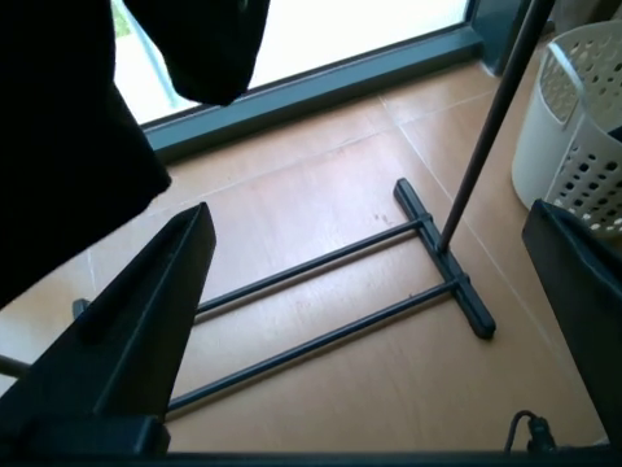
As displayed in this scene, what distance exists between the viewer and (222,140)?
1.087 metres

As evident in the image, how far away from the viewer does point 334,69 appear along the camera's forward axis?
3.635ft

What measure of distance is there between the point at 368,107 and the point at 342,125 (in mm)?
94

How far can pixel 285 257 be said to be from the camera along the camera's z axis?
0.931m

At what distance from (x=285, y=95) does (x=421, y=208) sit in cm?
45.4

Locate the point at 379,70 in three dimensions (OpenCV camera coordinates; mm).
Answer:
(180, -430, 1095)

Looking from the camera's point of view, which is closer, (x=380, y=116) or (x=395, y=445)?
(x=395, y=445)

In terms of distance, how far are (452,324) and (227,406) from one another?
46.7cm

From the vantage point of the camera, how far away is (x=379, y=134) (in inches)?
42.20

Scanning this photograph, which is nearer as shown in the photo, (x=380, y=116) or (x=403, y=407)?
(x=403, y=407)

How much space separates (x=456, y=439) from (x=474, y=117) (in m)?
0.778

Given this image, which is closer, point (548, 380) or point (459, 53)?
point (548, 380)

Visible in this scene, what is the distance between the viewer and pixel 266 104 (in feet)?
3.509

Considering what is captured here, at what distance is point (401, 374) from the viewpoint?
0.795 meters

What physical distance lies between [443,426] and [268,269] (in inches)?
18.34

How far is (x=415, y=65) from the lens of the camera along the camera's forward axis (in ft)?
3.637

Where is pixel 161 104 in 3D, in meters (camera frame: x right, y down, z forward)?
(-0.365, -0.317, 1.053)

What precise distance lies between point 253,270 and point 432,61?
73.8 cm

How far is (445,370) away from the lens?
0.790 m

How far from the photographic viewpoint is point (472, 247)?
2.978 ft

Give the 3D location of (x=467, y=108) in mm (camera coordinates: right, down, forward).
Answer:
(418, -335, 1092)
